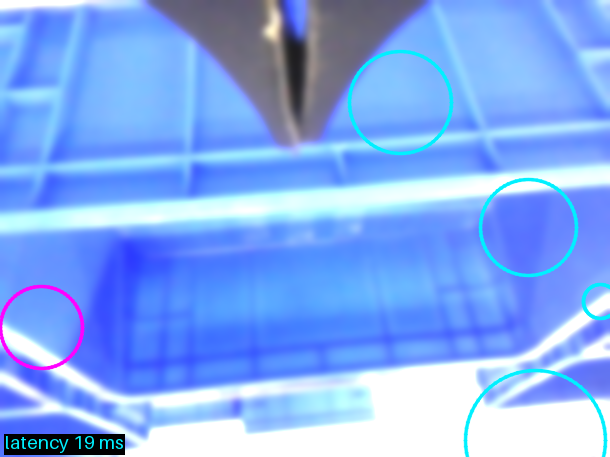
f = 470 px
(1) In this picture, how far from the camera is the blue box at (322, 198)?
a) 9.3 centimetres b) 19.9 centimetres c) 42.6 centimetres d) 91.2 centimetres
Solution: b
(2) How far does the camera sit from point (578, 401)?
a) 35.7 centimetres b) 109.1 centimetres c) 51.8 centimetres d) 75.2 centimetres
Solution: d
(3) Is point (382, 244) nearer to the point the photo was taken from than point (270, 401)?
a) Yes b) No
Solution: a
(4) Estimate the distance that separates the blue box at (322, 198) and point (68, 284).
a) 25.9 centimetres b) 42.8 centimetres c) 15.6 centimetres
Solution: a
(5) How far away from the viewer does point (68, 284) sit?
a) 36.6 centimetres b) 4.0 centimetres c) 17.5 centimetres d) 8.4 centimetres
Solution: a
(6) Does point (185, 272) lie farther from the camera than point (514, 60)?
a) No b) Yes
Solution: b
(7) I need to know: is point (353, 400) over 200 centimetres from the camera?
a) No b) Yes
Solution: a
